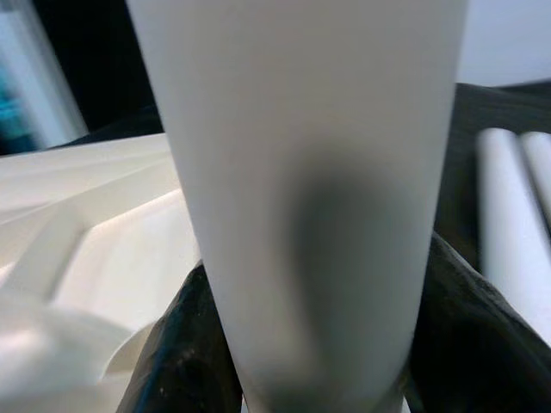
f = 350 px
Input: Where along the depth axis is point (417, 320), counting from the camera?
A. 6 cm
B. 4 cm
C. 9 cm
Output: A
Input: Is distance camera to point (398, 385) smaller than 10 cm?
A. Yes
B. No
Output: A
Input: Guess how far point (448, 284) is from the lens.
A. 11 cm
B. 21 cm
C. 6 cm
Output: C
